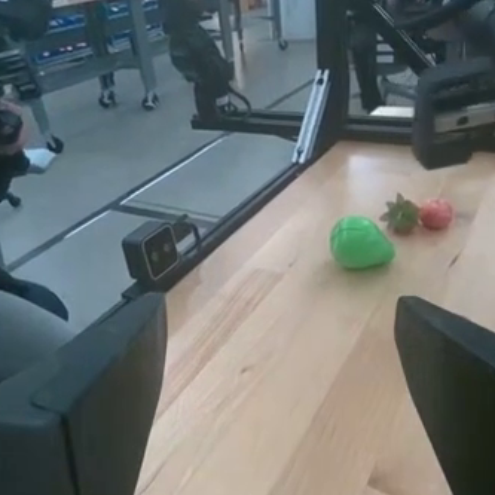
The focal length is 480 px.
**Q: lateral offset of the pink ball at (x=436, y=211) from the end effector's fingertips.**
Right by 0.196m.

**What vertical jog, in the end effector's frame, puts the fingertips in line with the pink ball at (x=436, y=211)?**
Down by 0.087m.

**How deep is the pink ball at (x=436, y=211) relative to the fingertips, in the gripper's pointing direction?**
0.386m.

